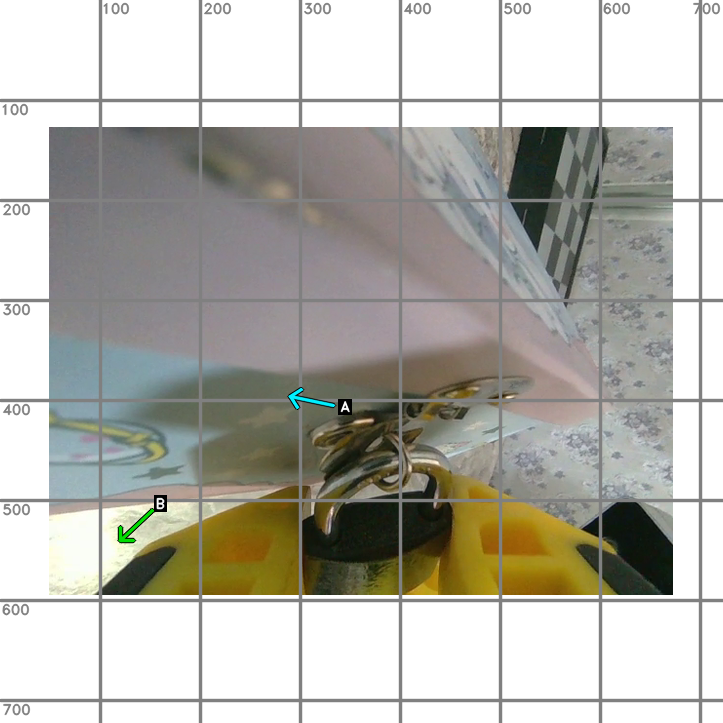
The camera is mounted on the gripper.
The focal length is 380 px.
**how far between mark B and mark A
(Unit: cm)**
14.2 centimeters

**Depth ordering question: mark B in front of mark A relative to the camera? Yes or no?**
no

